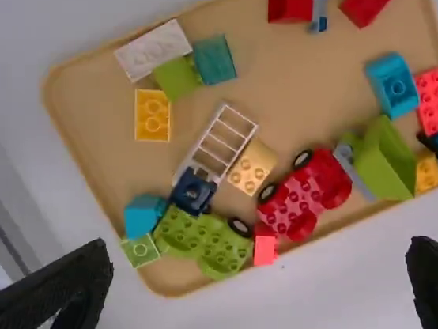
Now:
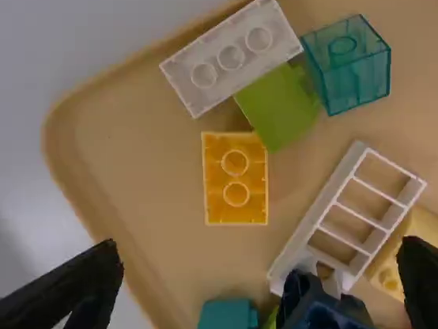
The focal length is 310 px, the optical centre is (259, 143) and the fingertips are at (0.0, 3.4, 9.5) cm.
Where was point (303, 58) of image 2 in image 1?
[193, 55]
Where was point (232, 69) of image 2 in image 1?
[153, 57]
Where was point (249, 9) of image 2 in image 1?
[164, 26]
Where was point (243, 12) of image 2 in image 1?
[161, 28]
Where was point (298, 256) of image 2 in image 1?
[188, 164]
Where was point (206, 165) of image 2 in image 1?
[137, 108]
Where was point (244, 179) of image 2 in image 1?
[157, 117]
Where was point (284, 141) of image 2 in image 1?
[177, 96]
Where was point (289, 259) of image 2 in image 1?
[183, 166]
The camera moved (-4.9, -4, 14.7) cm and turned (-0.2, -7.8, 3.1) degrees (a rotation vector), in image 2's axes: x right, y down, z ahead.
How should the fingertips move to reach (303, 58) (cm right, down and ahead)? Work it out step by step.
Match in image 1: (193, 55)
Lens distortion: small
With the camera's turn undone = (193, 55) rotated by (0.2, 7.8, -3.1) degrees = (232, 58)
Disparity in x = 232 − 303 = -71 px
Pixels from centre = 232 − 259 = -27 px
Depth = (focal length × move right − pixels from centre × move ahead) / disparity = (310 × (-4.9) − (-27) × 14.7) / (-71) = (-1519 − (-396.9)) / (-71) = -1122.1 / (-71) = 15.8 cm
Right of the camera = (x − centre x) × depth / focal length = (303 − 259) × 15.8 / 310 = 2.2 cm
Down from the camera = (y − centre y) × depth / focal length = (58 − 143) × 15.8 / 310 = -4.3 cm
From the fingertips = (right, down, depth) − fingertips = (2.2, -4.3, 15.8) − (0.0, 3.4, 9.5) = (2.2, -7.7, 6.3) cm
Is that point where the fingertips would close? no
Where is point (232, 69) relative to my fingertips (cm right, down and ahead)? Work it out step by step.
Match in image 1: (153, 57)
Lens distortion: small
With the camera's turn undone = (153, 57) rotated by (0.2, 7.8, -3.1) degrees = (194, 64)
Disparity in x = 194 − 232 = -38 px
Pixels from centre = 194 − 259 = -65 px
Depth = (focal length × move right − pixels from centre × move ahead) / disparity = (310 × (-4.9) − (-65) × 14.7) / (-38) = (-1519 − (-955.5)) / (-38) = -563.5 / (-38) = 14.8 cm
Right of the camera = (x − centre x) × depth / focal length = (232 − 259) × 14.8 / 310 = -1.3 cm
Down from the camera = (y − centre y) × depth / focal length = (69 − 143) × 14.8 / 310 = -3.5 cm
From the fingertips = (right, down, depth) − fingertips = (-1.3, -3.5, 14.8) − (0.0, 3.4, 9.5) = (-1.3, -6.9, 5.3) cm
Is that point where the fingertips would close? no
